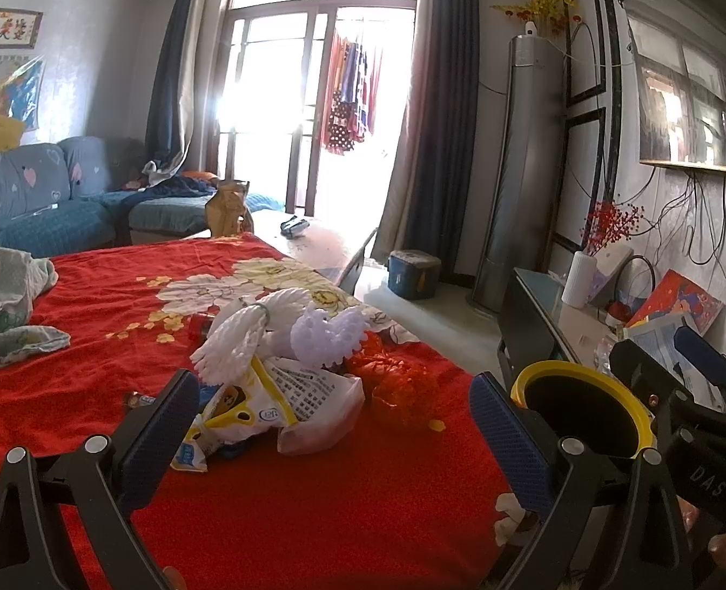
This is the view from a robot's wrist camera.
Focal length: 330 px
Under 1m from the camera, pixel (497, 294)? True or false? False.
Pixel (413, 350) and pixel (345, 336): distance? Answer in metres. It's about 0.21m.
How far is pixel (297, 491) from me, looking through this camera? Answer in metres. 0.20m or so.
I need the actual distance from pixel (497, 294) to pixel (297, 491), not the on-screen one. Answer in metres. approx 1.98m
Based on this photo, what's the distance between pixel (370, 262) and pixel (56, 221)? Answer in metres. Somewhere around 2.19m.
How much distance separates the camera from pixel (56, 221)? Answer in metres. 1.29m or so.
